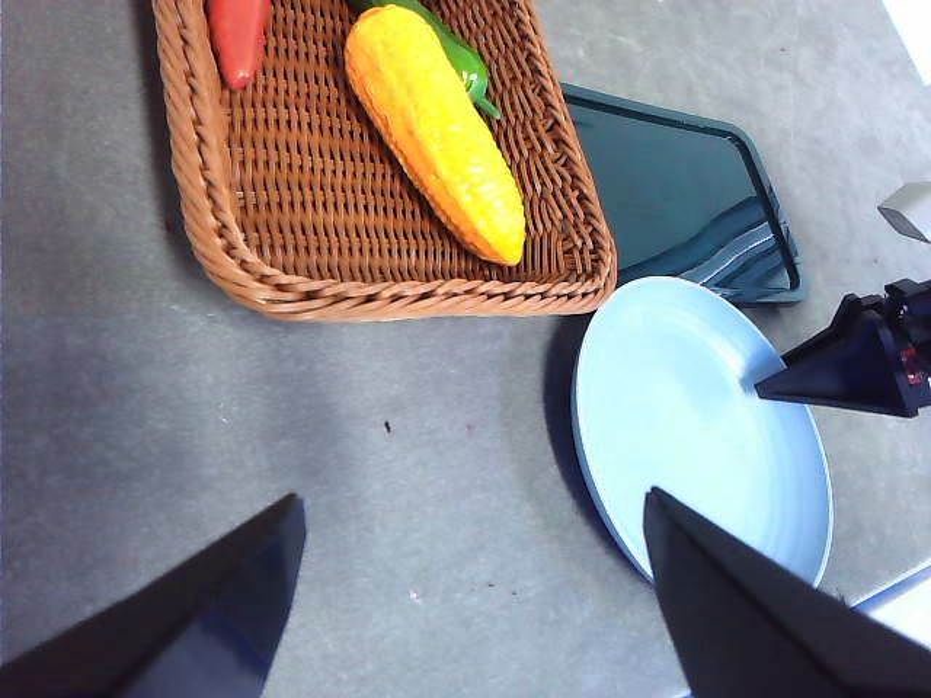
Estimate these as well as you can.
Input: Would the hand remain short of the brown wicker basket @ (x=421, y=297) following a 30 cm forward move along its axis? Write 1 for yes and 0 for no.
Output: 0
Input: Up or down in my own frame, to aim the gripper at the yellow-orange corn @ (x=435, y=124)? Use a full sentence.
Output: For pointing at the yellow-orange corn @ (x=435, y=124), the required vertical shift in gripper coordinates is up.
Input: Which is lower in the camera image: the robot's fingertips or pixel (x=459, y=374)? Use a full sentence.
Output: In the camera image, the robot's fingertips appear lower than pixel (x=459, y=374).
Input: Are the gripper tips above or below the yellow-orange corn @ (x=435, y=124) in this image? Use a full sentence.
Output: In the image, the gripper tips are below the yellow-orange corn @ (x=435, y=124).
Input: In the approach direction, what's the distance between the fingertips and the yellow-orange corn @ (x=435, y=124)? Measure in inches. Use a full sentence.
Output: The approach depth from the fingertips to the yellow-orange corn @ (x=435, y=124) is about 9 in.
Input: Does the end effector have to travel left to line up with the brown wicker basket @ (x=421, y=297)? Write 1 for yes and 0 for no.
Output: 1
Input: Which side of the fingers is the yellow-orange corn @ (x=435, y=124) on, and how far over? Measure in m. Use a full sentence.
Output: Centering the tool tip on the yellow-orange corn @ (x=435, y=124) calls for a sideways translation of 0.02 m to the left.
